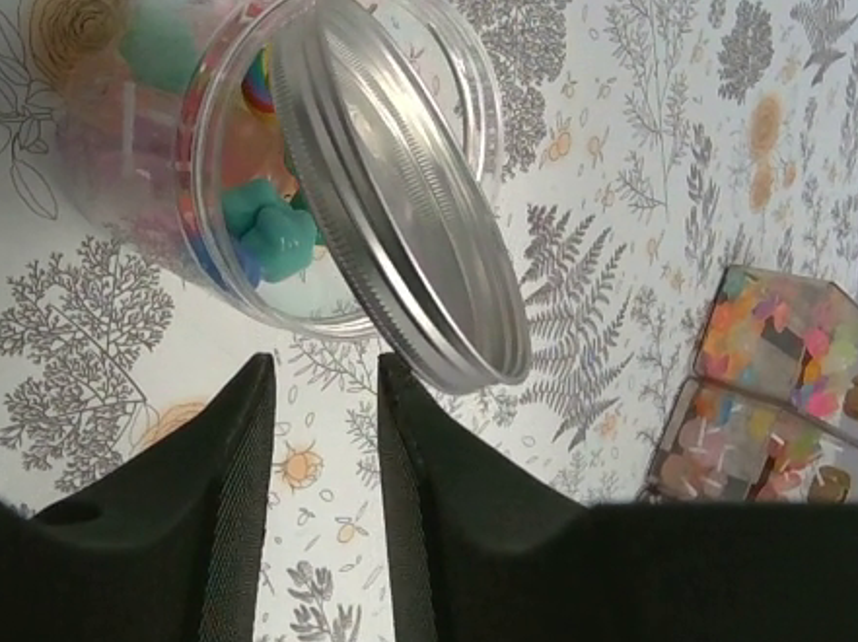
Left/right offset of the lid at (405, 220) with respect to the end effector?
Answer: 15 mm to the right.
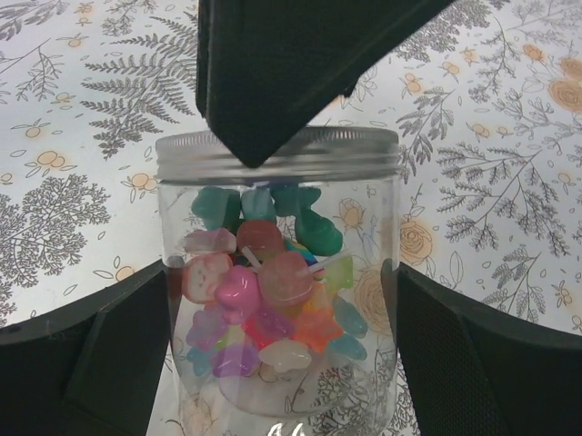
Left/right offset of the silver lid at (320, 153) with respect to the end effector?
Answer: 12 mm to the right.
